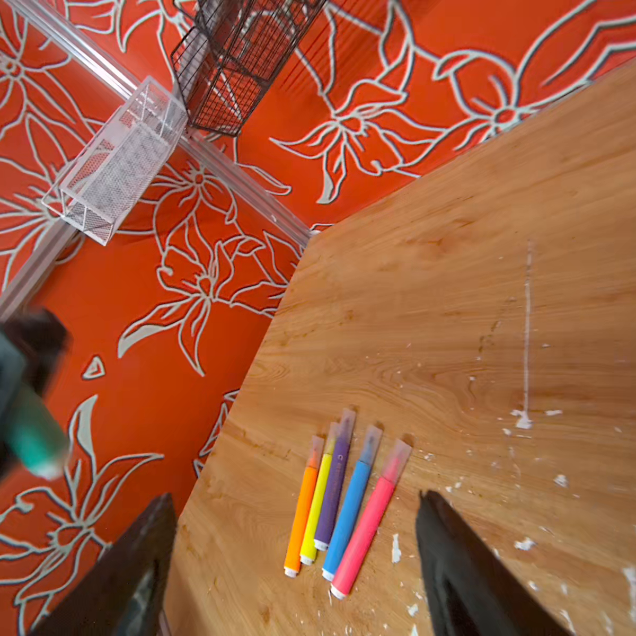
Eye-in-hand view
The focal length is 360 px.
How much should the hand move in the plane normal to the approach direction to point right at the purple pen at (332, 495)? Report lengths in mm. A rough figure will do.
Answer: Right by 39 mm; down by 239 mm.
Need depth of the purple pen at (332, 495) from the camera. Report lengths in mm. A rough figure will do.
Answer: 367 mm.
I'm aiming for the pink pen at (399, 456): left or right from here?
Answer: Right.
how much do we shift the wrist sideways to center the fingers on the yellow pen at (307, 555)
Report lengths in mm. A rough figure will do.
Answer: Right by 12 mm.
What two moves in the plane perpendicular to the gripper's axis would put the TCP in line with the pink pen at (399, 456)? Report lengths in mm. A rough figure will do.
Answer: Right by 97 mm; down by 174 mm.
